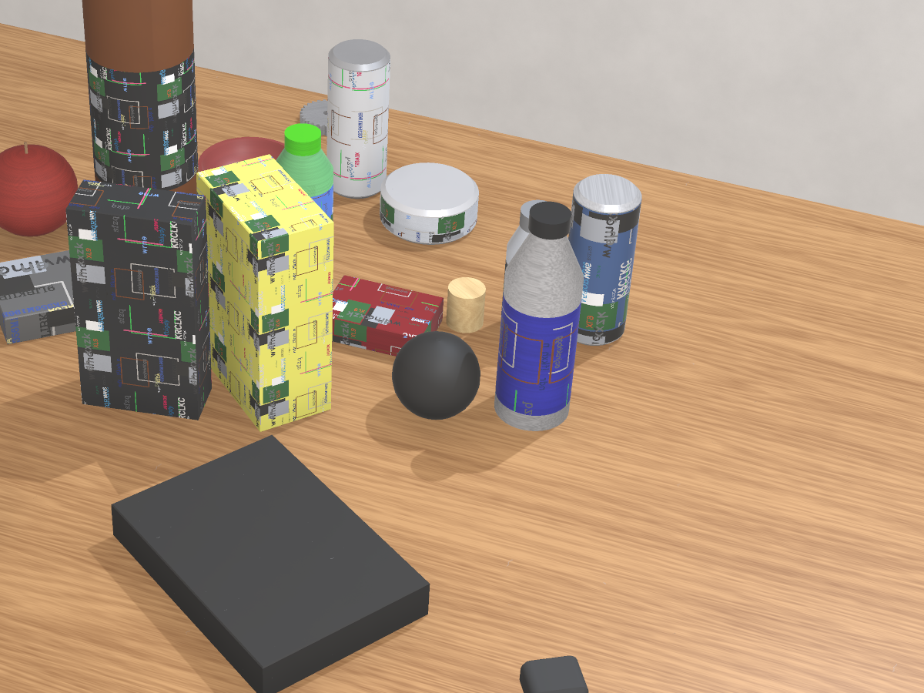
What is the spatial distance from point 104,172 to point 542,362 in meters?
0.441

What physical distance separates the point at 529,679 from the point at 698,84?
3.224 ft

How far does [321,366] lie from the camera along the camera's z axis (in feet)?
4.646

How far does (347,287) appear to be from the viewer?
1.534 metres

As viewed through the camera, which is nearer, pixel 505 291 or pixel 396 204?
pixel 505 291

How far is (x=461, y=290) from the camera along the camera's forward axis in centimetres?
152.2

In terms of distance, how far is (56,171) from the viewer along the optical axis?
62.05 inches

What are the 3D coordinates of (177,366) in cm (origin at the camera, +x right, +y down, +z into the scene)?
(-20.9, 1.5, 140.0)

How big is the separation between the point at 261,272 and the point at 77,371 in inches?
8.52

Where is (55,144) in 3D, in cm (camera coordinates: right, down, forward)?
(-37.0, -18.4, 173.0)

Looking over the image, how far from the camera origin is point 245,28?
200.4 centimetres

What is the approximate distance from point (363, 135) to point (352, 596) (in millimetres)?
525

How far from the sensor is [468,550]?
1.330 meters

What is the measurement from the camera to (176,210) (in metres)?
1.335

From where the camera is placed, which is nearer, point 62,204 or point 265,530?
point 265,530

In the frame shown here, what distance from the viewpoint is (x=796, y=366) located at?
1.522 metres
